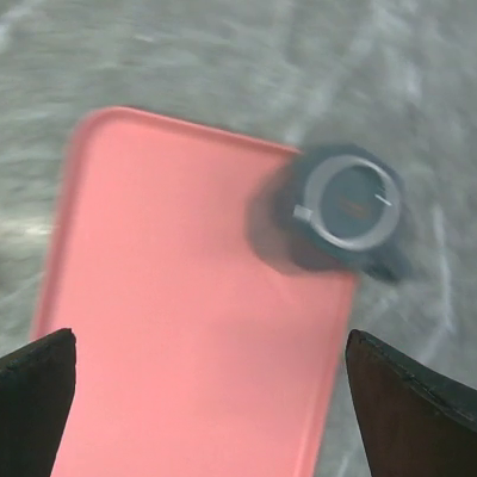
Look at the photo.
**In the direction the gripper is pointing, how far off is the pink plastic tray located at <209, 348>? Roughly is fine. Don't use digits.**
four inches

